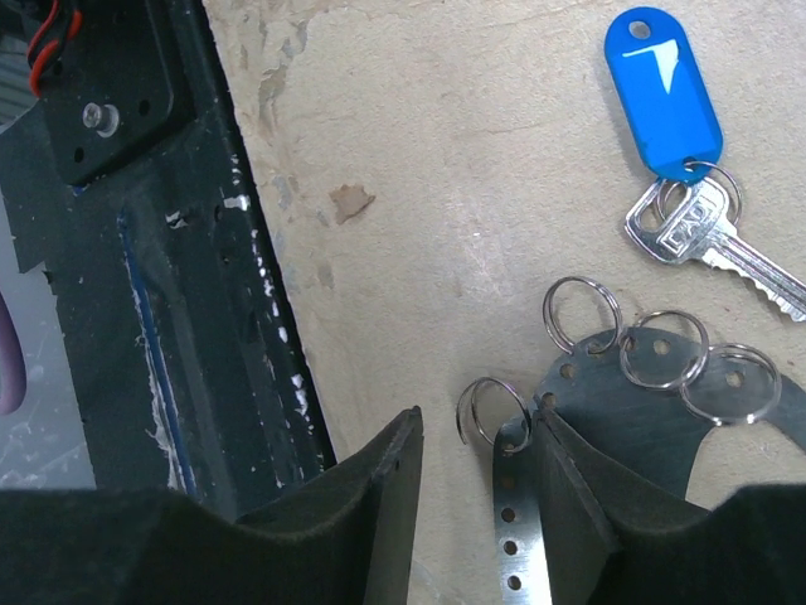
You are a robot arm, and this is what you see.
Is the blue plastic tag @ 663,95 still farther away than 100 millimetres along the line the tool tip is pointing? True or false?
false
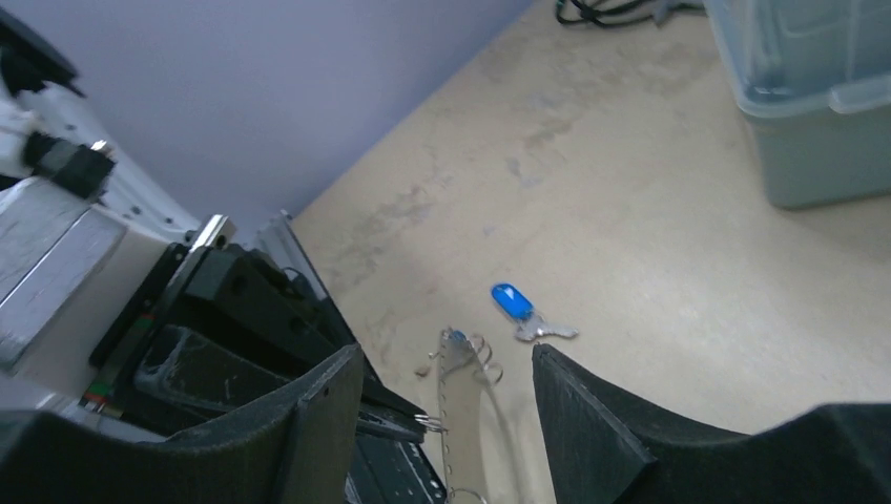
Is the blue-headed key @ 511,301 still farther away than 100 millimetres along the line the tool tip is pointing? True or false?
true
